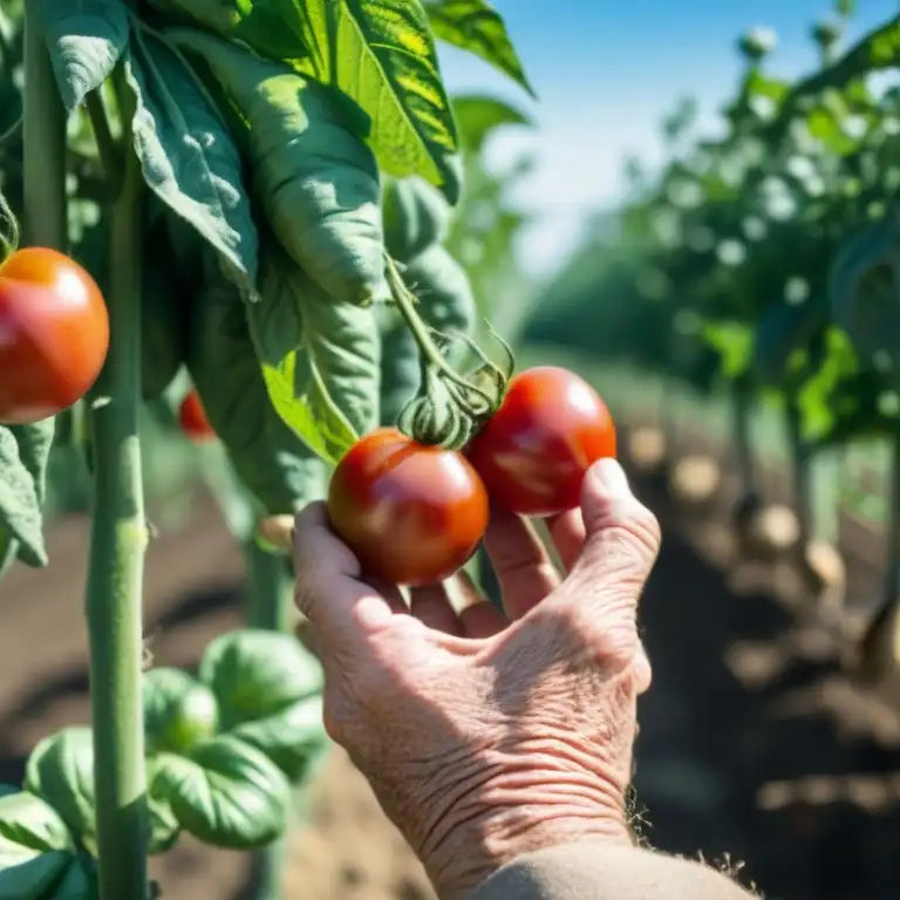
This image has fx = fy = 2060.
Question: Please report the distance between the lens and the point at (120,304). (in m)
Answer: 0.692 metres

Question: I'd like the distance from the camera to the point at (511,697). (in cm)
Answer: 64.3 centimetres

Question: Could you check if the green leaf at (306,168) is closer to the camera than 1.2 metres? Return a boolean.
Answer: True

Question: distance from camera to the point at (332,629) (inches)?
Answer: 25.8 inches

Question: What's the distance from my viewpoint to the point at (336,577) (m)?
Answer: 0.660 metres

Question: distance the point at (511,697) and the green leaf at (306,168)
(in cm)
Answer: 17.6 centimetres

